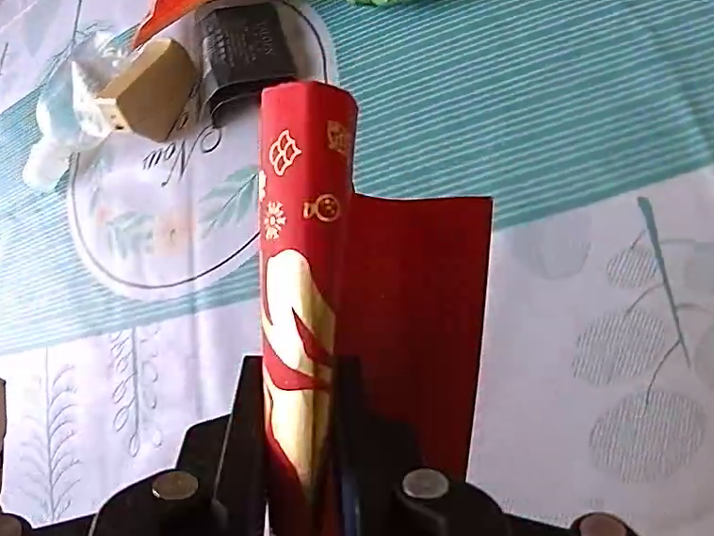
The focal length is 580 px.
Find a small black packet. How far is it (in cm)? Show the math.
Pixel: (247, 56)
Endpoints: (205, 68), (293, 57)
Apparent span = √((293 - 205)² + (68 - 57)²) = 89 px
Actual span ≈ 4.6 cm
Depth = focal length · actual span / apparent span = 580 · 4.6 / 89 = 30.0 cm
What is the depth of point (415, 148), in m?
0.248
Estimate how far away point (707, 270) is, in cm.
17.0
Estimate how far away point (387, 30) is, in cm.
27.8
